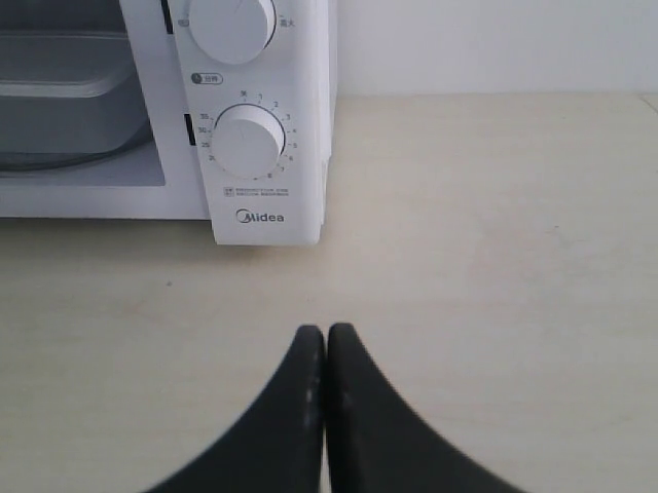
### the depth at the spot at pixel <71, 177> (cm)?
About 41.8 centimetres.

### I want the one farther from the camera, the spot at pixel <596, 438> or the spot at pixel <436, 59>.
The spot at pixel <436, 59>.

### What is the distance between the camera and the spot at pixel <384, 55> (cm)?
About 62.0 centimetres.

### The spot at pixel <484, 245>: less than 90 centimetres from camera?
Yes.

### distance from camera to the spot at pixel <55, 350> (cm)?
About 33.7 centimetres.

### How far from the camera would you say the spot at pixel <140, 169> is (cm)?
About 42.2 centimetres.

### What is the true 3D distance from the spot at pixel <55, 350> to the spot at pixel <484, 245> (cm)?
About 32.3 centimetres.

